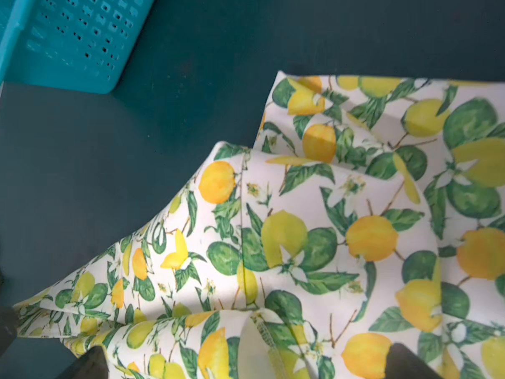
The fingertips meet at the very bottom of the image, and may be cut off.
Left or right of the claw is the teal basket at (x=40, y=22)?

left

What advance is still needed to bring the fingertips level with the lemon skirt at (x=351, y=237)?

about 5.6 centimeters

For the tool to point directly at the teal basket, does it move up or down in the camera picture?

up

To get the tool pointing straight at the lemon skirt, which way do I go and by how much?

5.6 centimeters to the right; 0.9 centimeters up

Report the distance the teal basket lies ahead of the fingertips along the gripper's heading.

about 19.0 centimeters

